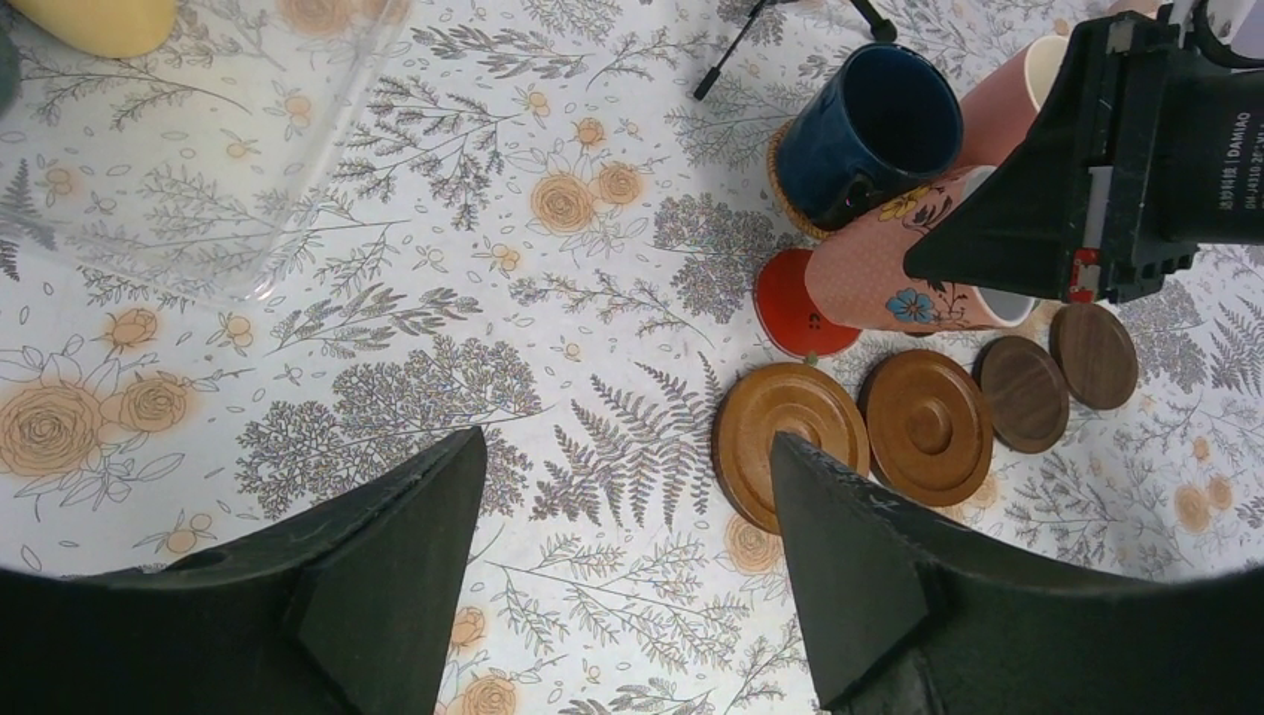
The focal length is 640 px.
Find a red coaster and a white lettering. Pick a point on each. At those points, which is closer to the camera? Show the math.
Red coaster: at (786, 306), depth ≈ 43.1 cm
White lettering: at (1233, 161), depth ≈ 20.1 cm
Compare the depths: 20.1 < 43.1
Closer to the camera: white lettering
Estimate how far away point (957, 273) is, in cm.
28.9
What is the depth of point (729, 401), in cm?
39.3
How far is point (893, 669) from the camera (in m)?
0.080
